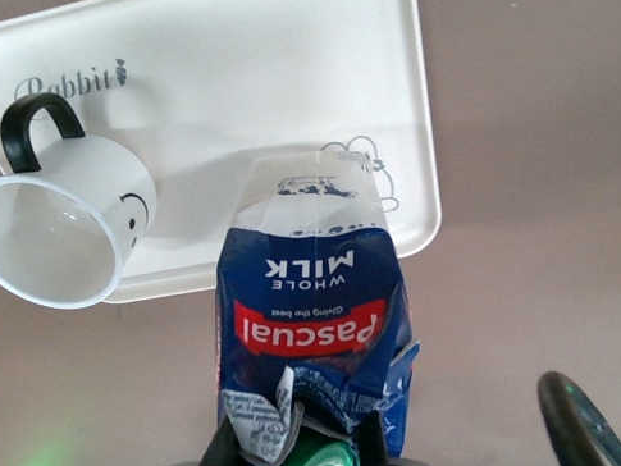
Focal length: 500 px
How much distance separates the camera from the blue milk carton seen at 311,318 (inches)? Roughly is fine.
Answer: Approx. 6 in.
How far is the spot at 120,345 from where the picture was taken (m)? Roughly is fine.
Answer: Approx. 0.47 m.
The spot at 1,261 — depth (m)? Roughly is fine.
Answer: Approx. 0.32 m.
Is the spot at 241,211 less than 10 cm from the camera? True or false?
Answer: False.
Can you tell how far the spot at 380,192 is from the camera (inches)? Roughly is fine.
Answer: Approx. 14 in.
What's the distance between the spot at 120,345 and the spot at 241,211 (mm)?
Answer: Approx. 344 mm.
